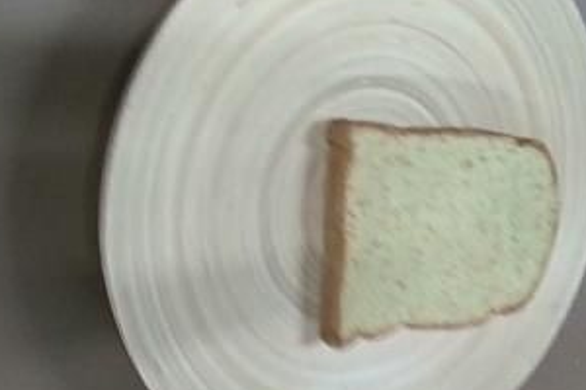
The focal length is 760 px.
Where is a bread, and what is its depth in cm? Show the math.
Position in the image: (440, 215)
Edges: (437, 326), (445, 130)
Span in pixels = √((445 - 437)² + (326 - 130)²) = 196 px
Actual span ≈ 11.0 cm
Distance from the camera = focal length · actual span / span in pixels = 760 · 11.0 / 196 = 42.7 cm
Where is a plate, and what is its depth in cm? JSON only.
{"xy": [391, 4], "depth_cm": 37.4}
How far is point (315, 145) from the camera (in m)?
0.387
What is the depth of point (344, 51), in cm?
37.4
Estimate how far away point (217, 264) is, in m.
0.369
